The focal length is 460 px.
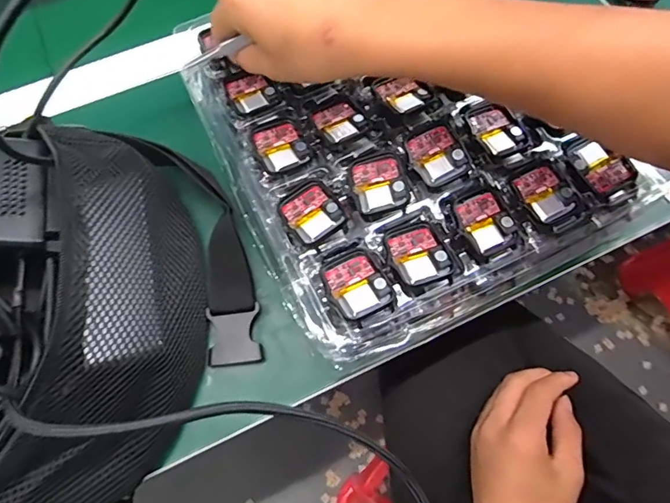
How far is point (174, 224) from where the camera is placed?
12.92 inches

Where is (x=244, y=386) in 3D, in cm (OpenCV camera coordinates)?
(-6.3, 9.3, 32.0)

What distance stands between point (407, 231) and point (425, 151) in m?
0.059

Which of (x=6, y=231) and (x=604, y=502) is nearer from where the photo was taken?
(x=6, y=231)

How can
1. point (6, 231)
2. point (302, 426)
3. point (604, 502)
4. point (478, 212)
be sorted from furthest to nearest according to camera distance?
point (302, 426) > point (604, 502) > point (478, 212) > point (6, 231)

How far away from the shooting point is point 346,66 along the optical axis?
26.6cm

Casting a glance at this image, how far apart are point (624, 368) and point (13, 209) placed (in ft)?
3.969

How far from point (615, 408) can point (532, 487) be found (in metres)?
0.149

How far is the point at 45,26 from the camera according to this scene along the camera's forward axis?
2.507 feet

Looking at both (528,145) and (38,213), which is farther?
(528,145)

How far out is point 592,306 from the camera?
1135mm

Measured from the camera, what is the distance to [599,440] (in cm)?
43.9

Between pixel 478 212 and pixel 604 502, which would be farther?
pixel 604 502

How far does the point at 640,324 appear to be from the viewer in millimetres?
1128

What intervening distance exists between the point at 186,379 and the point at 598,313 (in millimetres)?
1092

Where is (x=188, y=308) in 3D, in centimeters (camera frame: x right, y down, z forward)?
(-10.0, 3.8, 30.9)

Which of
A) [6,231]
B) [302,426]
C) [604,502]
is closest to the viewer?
[6,231]

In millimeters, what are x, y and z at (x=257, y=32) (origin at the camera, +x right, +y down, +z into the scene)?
(-47, -132, 266)

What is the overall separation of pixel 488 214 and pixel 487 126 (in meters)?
0.070

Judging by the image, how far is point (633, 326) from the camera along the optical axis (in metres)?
1.125

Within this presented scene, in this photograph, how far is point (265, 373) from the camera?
0.325 meters

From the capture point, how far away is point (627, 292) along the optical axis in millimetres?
1174

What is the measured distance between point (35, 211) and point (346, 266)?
7.81 inches
